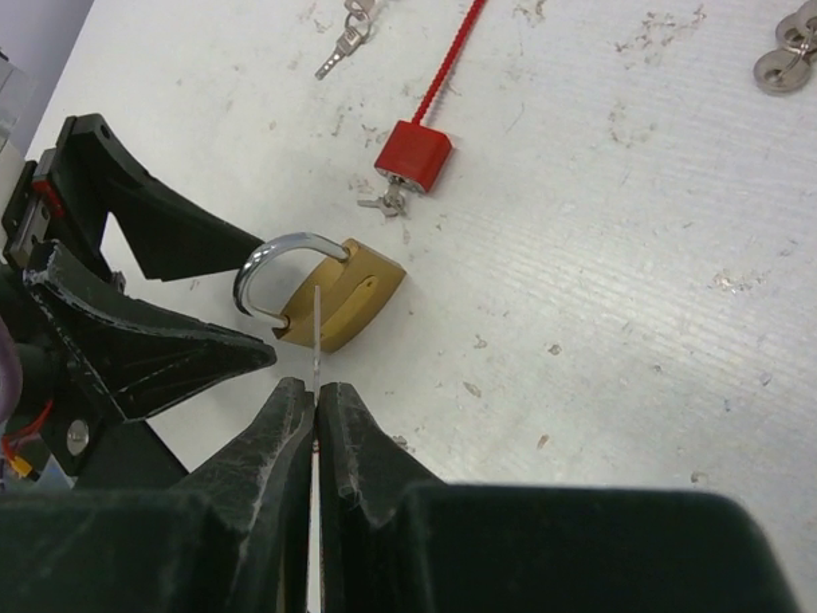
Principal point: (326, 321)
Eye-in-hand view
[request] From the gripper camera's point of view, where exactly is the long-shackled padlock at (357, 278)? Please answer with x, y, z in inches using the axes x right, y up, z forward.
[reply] (0.6, 0.9, 12.1)
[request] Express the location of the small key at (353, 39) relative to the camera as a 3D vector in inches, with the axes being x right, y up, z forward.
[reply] (0.7, 7.4, 15.3)
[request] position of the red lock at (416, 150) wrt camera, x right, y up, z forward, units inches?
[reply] (1.9, 3.7, 12.7)
